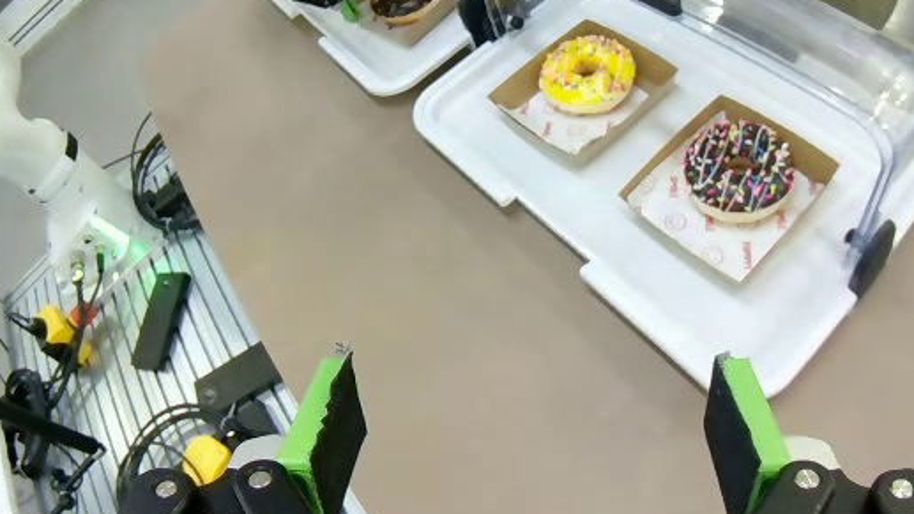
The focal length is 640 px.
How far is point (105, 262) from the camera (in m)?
0.869
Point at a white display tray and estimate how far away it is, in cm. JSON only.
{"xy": [773, 320], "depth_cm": 44.7}
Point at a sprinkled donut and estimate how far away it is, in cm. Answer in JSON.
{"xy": [738, 161], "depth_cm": 49.9}
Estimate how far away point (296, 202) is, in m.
0.670
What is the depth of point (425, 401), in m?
0.500
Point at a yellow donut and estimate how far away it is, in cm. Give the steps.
Position in the image: (589, 69)
Edges: (541, 75), (633, 75)
Size in pixels = 633 − 541 = 92 px
Real size ≈ 9.0 cm
Depth = focal length × real size ÷ size in pixels = 640 × 9.0 ÷ 92 = 62.6 cm
